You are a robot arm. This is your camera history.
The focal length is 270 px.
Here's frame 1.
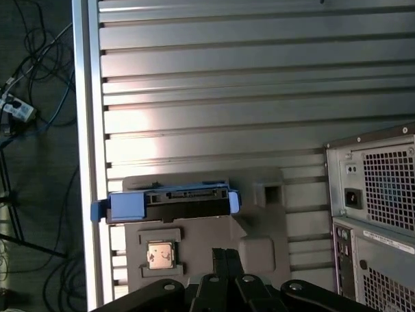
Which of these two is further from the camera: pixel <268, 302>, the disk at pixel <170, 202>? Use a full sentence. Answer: Measured from the camera, the farther of pixel <268, 302> and the disk at pixel <170, 202> is the disk at pixel <170, 202>.
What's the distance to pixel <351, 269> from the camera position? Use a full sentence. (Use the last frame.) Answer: Pixel <351, 269> appears at a camera distance of 322 mm.
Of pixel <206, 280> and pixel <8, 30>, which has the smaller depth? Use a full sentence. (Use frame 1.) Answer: Looking at pixel <206, 280> and pixel <8, 30>, the camera sits closer to pixel <206, 280>.
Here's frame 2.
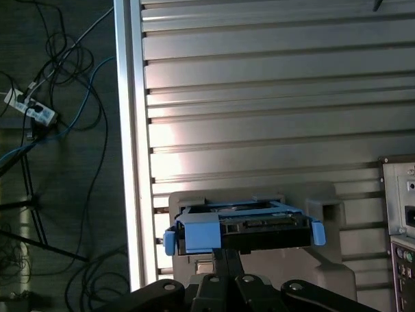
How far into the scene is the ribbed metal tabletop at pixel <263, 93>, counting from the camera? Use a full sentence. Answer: The ribbed metal tabletop at pixel <263, 93> has a depth from the camera of 365 mm.
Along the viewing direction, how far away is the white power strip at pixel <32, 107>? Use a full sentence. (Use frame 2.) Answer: Along the camera's viewing axis, the white power strip at pixel <32, 107> is 1172 mm out.
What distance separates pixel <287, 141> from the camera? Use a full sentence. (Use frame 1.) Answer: The scene depth at pixel <287, 141> is 380 mm.
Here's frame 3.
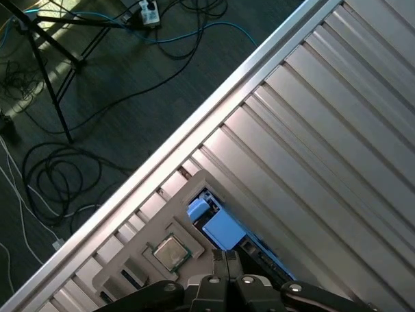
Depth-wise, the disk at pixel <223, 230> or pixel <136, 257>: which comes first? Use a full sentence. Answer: Of the disk at pixel <223, 230> and pixel <136, 257>, the camera is closer to the disk at pixel <223, 230>.
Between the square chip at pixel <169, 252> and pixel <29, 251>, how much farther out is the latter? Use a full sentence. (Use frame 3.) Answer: Compared with the square chip at pixel <169, 252>, pixel <29, 251> is farther from the lens by 845 mm.
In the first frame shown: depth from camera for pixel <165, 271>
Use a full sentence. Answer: Pixel <165, 271> has a depth from the camera of 349 mm.
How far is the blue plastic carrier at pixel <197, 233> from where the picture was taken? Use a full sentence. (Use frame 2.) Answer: The camera sees the blue plastic carrier at pixel <197, 233> at a depth of 198 mm.
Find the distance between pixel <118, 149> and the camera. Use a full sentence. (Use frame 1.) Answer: From the lens, pixel <118, 149> is about 373 mm away.
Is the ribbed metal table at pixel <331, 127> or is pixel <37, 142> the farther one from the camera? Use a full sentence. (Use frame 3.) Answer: Ranking the ribbed metal table at pixel <331, 127> and pixel <37, 142> by depth, the farther comes out as pixel <37, 142>.
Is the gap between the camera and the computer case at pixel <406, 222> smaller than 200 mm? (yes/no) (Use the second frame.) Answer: No.
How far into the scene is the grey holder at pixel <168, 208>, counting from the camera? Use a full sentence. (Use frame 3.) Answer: The grey holder at pixel <168, 208> sits 350 mm from the camera.
